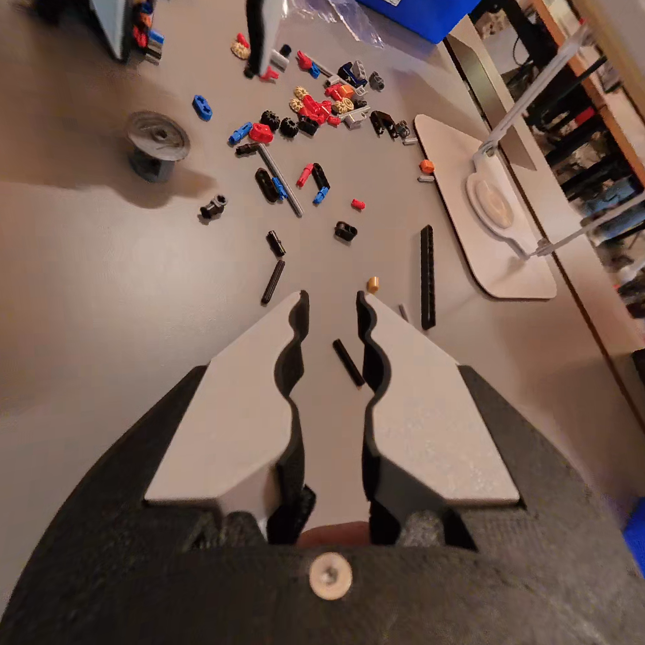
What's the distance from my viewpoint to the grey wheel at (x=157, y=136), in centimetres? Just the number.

18

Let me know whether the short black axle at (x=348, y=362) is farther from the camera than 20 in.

No

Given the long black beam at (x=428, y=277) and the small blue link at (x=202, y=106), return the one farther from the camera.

long black beam

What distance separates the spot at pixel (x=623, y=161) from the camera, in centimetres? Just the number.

157

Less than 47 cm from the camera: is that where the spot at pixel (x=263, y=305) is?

Yes

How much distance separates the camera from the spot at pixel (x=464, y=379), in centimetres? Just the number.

9

